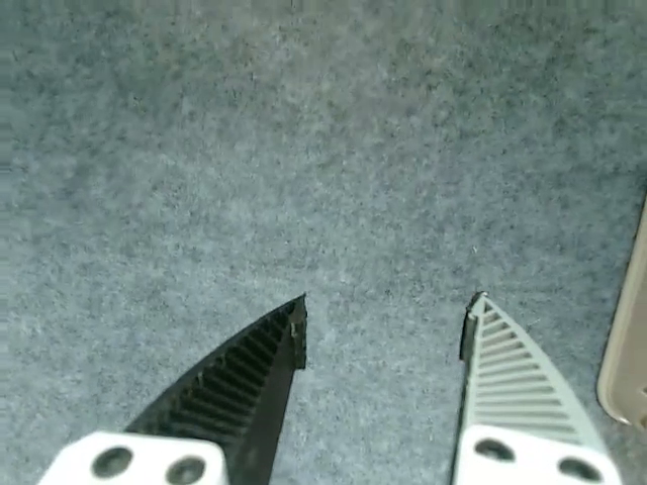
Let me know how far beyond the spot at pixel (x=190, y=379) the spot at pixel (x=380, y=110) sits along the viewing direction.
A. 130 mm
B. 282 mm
A. 130 mm
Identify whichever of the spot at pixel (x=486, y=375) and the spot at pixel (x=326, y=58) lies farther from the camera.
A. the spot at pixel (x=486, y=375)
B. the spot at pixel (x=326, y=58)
B. the spot at pixel (x=326, y=58)
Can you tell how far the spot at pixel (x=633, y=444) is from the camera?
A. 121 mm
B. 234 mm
B. 234 mm
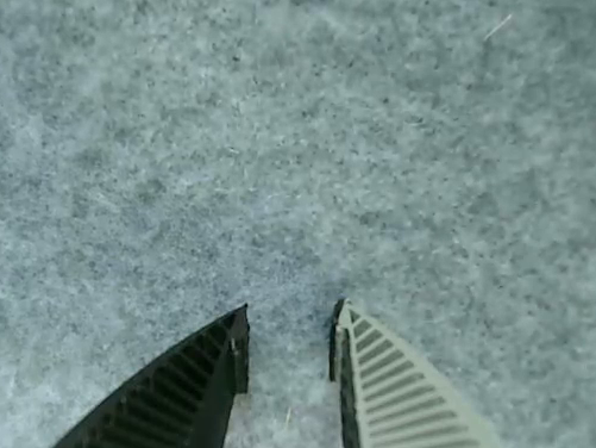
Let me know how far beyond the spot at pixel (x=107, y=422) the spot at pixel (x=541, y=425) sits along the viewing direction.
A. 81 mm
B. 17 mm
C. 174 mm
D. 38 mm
D. 38 mm
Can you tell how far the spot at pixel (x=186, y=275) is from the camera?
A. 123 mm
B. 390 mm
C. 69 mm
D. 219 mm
A. 123 mm
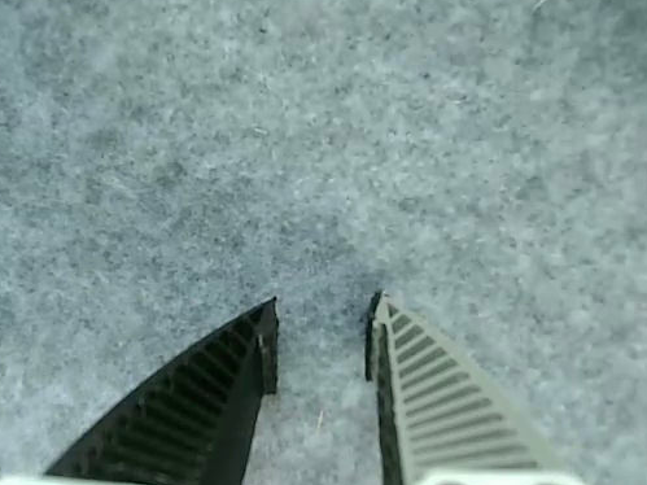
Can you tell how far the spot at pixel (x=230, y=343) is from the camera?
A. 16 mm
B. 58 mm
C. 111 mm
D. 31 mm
C. 111 mm
